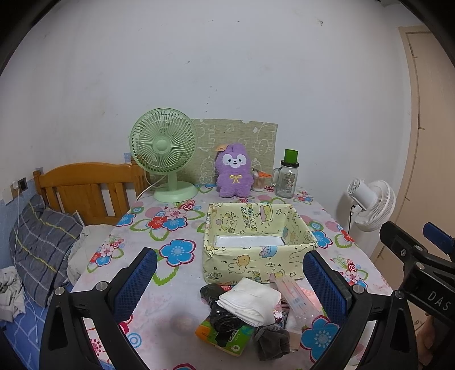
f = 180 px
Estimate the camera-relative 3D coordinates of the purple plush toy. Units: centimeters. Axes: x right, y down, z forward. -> 1.4, -13.1, 64.4
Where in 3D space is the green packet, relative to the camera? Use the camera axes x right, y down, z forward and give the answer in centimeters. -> 1.4, 19.0, 18.3
